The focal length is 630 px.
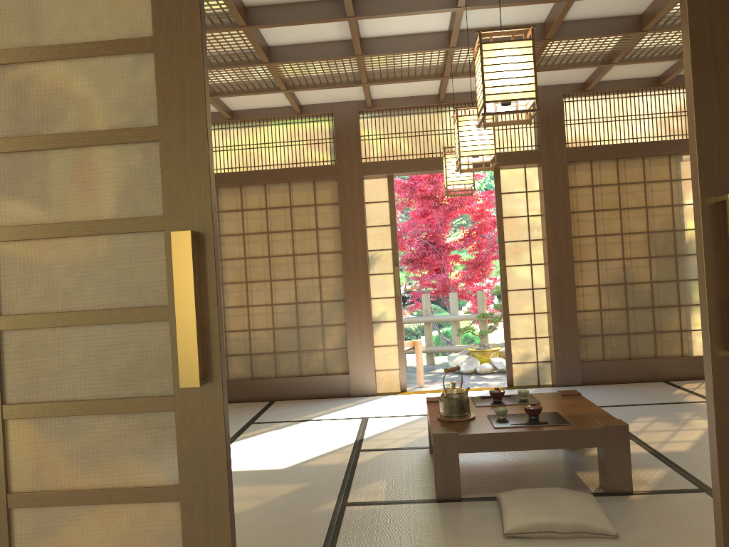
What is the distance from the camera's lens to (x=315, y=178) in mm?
6424

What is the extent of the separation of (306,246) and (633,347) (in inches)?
136

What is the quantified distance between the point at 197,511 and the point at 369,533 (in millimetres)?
1850

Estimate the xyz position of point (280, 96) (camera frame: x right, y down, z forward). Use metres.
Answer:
(-0.81, -1.71, 6.11)

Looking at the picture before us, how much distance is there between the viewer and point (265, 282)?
6.54 metres

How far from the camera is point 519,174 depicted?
6489mm

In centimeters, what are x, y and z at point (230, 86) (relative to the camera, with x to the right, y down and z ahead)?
(-119, -166, 560)

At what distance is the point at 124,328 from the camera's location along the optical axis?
4.17ft

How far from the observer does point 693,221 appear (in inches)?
247

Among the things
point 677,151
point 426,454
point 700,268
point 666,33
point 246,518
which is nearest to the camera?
point 700,268

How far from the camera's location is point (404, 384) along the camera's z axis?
6538 millimetres

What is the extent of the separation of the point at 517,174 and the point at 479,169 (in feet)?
9.29

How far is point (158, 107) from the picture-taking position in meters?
1.26

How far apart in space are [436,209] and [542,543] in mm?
6753

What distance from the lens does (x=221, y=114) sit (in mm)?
6490

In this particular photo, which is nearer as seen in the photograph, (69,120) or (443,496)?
(69,120)

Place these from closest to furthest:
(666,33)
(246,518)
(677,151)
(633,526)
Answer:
(633,526)
(246,518)
(666,33)
(677,151)

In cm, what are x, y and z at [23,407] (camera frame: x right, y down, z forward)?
(-69, 27, 128)

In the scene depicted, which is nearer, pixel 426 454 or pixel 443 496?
pixel 443 496

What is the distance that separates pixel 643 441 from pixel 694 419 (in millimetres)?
789

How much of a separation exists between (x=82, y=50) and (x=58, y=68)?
6 cm

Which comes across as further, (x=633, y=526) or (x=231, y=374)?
(x=231, y=374)

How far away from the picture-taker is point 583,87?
6.26m
